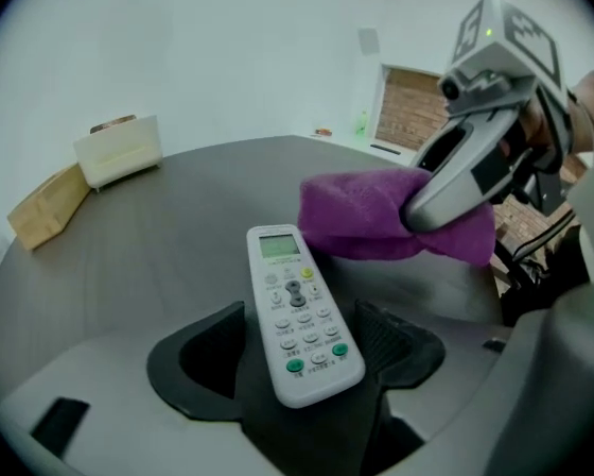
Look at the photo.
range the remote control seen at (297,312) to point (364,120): 159.8 cm
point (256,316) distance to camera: 10.6 cm
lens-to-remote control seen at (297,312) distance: 8.0 cm
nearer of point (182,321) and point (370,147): point (182,321)
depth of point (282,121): 67.3 cm
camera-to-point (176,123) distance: 37.2 cm
